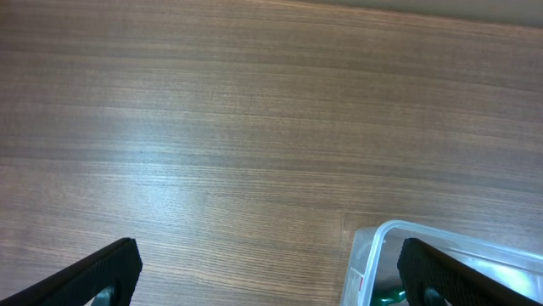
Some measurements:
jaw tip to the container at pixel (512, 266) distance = 363 mm
